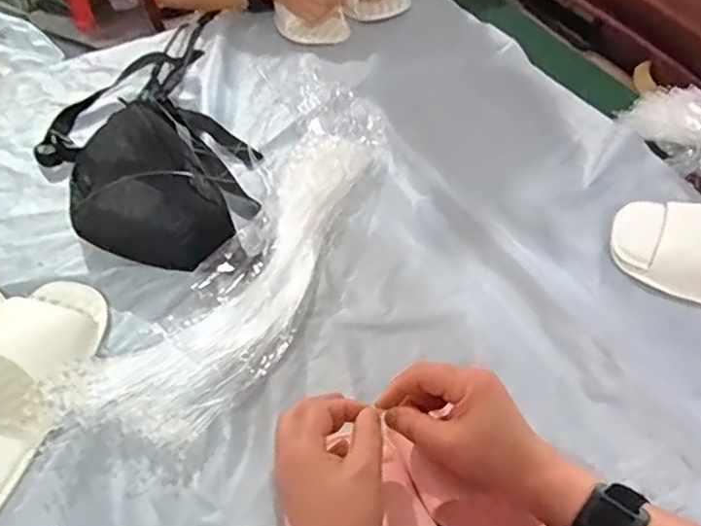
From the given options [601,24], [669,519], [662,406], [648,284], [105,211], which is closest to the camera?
[669,519]

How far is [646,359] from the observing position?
1.736ft

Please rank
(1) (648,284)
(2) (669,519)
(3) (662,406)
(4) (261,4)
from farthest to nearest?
(4) (261,4) → (1) (648,284) → (3) (662,406) → (2) (669,519)

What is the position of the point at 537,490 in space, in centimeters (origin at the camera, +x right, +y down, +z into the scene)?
(12.2, 14.8, 40.5)

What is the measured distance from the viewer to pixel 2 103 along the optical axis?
909 millimetres

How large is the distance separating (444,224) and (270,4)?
0.53 metres

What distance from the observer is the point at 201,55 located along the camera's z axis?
931mm

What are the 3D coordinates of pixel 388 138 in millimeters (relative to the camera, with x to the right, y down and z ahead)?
(47, -150, 779)

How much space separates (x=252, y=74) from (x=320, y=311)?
438mm

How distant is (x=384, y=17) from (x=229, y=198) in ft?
1.41

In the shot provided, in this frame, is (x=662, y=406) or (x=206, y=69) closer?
(x=662, y=406)

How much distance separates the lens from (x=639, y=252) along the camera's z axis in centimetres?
59.8

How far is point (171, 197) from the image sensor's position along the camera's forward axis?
67.5 centimetres

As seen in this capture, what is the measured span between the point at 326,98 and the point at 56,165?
0.34m

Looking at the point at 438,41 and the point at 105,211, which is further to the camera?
the point at 438,41

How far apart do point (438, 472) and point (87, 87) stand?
2.492 ft

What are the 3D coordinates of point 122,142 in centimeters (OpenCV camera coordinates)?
(-25.1, -13.3, 73.0)

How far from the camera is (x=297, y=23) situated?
0.97 m

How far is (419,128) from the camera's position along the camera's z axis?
2.590 feet

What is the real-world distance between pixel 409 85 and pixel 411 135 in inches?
4.16

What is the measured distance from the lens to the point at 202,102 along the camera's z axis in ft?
2.81

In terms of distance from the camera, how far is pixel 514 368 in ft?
1.79

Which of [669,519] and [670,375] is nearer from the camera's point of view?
[669,519]
